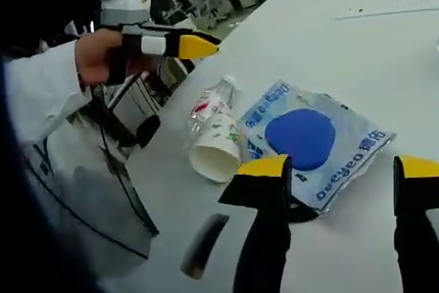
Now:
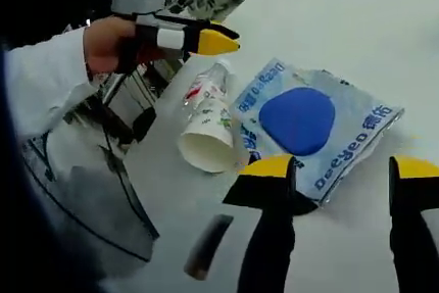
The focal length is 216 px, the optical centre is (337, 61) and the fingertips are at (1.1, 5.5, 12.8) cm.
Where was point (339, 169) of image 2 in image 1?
[338, 184]
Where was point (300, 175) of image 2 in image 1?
[302, 186]
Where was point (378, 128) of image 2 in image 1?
[372, 149]
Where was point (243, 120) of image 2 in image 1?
[250, 136]
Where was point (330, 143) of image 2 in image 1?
[330, 160]
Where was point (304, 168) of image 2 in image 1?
[307, 182]
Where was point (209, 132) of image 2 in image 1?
[219, 145]
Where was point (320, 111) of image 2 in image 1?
[321, 132]
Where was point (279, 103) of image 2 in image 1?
[283, 122]
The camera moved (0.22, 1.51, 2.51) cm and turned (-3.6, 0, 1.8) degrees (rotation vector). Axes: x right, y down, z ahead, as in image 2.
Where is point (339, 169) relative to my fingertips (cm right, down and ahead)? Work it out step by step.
Same point in image 1: (338, 184)
Lens distortion: too large to triangulate
Estimated depth ≈ 13.9 cm
Right of the camera ≈ 0.2 cm
Down from the camera ≈ 7.7 cm
From the fingertips = (right, down, depth) - fingertips = (0.2, 7.7, 13.9) - (1.1, 5.5, 12.8) = (-0.9, 2.2, 1.1) cm
Between the fingers? no
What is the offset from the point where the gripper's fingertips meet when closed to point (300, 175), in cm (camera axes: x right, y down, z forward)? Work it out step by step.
Same point in image 1: (302, 186)
Lens distortion: too large to triangulate
Estimated depth ≈ 15.6 cm
Right of the camera ≈ -3.0 cm
Down from the camera ≈ 9.2 cm
From the fingertips = (right, down, depth) - fingertips = (-3.0, 9.2, 15.6) - (1.1, 5.5, 12.8) = (-4.1, 3.7, 2.8) cm
Between the fingers? no
